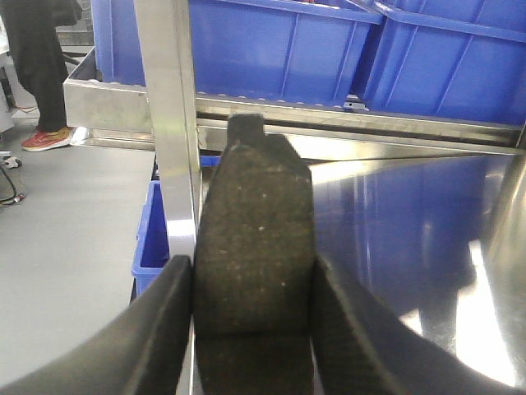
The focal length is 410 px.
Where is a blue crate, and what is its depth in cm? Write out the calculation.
Position in the image: (426, 65)
Edges: (436, 115), (455, 21)
Span in the image = sqrt((455 - 436)^2 + (115 - 21)^2) = 96 px
Physical span ≈ 16.5 cm
Distance = focal length * physical span / span in the image = 410 * 16.5 / 96 = 70.5 cm
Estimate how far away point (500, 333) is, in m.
0.387
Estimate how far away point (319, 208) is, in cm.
55.2
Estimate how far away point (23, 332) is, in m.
1.270
